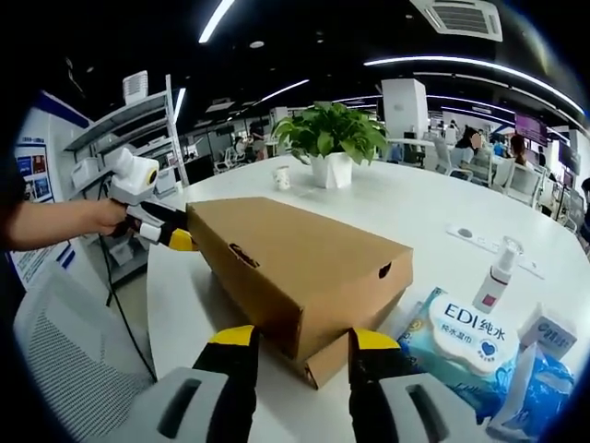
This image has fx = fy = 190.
Input: closest to cam between the spot at pixel 353,136 and the spot at pixel 211,169?
Output: Between the spot at pixel 353,136 and the spot at pixel 211,169, the one more in the foreground is the spot at pixel 353,136.
Input: Could you tell me how far apart the spot at pixel 251,122 and the spot at pixel 233,102 really are?
Output: A straight line from the spot at pixel 251,122 to the spot at pixel 233,102 would be 1.03 meters long.
Input: How far back from the lens is the spot at pixel 253,156?
Output: In this image, the depth of the spot at pixel 253,156 is roughly 4.94 meters.
Input: I need to know if the spot at pixel 233,102 is closer than 10 meters to the camera.
Output: yes
